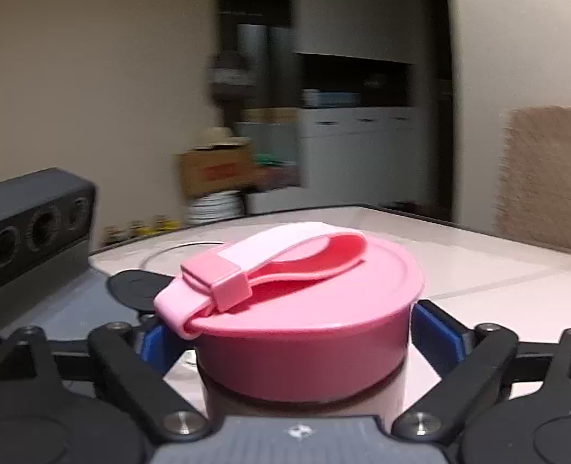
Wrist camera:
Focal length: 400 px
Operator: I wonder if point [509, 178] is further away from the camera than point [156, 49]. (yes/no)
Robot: no
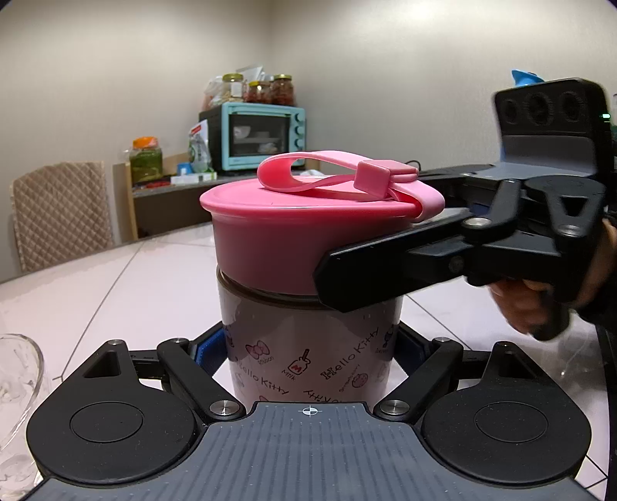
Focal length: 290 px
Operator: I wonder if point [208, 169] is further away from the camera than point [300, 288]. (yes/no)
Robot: yes
